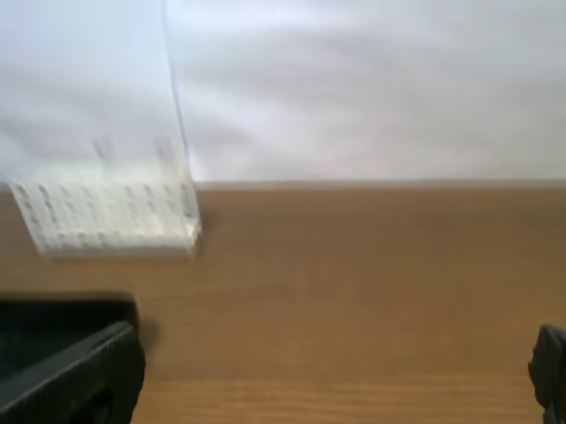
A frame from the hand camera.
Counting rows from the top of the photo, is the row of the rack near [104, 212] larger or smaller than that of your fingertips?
The row number is smaller for the rack near [104, 212].
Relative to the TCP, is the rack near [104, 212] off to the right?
No.
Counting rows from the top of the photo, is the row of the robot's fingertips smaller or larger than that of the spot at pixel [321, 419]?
The row number is smaller for the robot's fingertips.
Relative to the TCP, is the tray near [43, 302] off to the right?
No.
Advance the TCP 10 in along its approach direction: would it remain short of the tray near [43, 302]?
No.
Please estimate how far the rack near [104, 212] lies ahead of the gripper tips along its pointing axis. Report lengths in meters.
Roughly 0.291 m ahead of the tips.
